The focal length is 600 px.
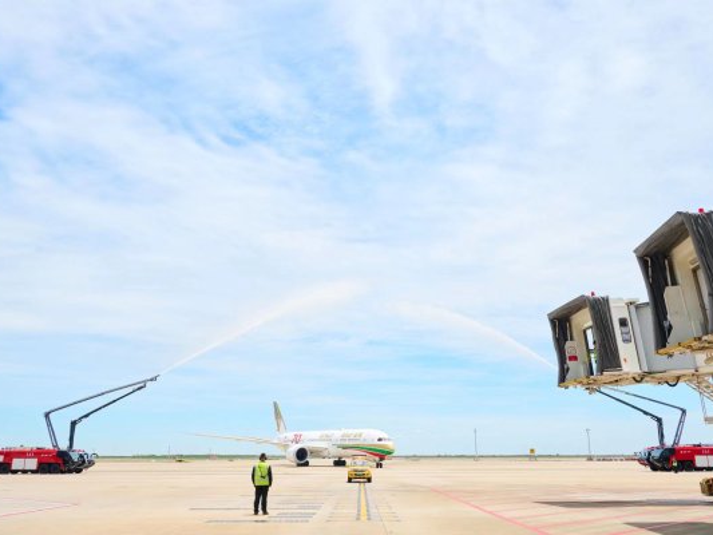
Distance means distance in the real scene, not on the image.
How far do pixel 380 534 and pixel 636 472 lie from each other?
49.2 m

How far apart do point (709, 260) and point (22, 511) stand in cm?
2466

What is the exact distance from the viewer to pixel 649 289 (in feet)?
64.2

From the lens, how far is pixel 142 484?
134 feet

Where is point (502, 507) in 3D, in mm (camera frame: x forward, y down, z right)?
(23455, 9432, 5729)

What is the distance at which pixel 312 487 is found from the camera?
121 feet

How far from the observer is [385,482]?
4264 centimetres

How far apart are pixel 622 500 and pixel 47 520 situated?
23071mm

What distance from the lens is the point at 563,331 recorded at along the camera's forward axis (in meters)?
30.2

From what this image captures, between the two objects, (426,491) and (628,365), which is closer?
(628,365)

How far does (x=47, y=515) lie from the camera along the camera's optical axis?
2087cm

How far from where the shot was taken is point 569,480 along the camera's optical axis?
43878mm

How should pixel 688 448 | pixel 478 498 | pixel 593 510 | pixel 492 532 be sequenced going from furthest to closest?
1. pixel 688 448
2. pixel 478 498
3. pixel 593 510
4. pixel 492 532

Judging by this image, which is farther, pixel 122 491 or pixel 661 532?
pixel 122 491

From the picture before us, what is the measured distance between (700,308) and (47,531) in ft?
66.2

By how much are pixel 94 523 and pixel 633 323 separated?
22.6 m

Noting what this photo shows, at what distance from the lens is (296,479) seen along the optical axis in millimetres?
46914

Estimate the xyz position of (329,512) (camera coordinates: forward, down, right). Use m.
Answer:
(21.52, 8.83, -0.96)

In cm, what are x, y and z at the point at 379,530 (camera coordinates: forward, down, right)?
(1637, 720, 62)

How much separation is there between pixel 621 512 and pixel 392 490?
49.2 feet

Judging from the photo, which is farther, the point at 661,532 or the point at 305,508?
the point at 305,508

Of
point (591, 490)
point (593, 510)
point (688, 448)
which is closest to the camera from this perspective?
point (593, 510)

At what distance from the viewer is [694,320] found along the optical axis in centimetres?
1850
